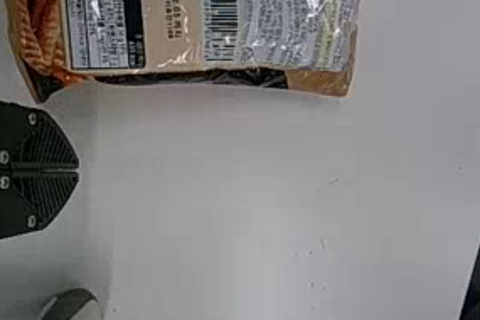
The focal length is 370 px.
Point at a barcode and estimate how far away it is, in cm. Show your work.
Pixel: (221, 9)
Edges: (204, 24), (238, 24)
Size in pixels = 238 - 204 = 34 px
Actual size ≈ 1.9 cm
Depth = focal length × actual size / size in pixels = 370 × 1.9 / 34 = 20.7 cm
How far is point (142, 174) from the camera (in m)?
0.229
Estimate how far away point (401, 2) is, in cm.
27.8
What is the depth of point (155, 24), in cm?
19.2
